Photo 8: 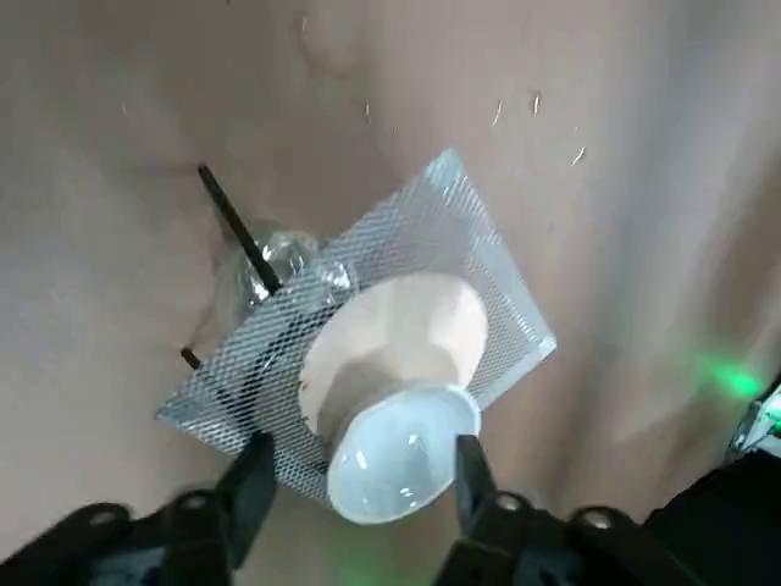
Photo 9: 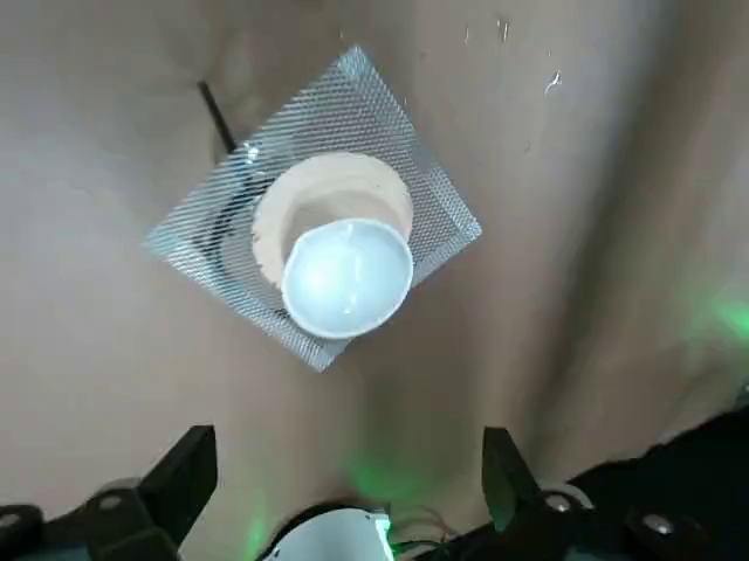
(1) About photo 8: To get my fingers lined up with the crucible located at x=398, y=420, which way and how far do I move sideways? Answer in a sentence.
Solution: The lateral shift required before the jaws line up with the crucible located at x=398, y=420 is 1.0 cm to the right.
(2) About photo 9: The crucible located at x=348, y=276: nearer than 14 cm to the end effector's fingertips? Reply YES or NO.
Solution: YES
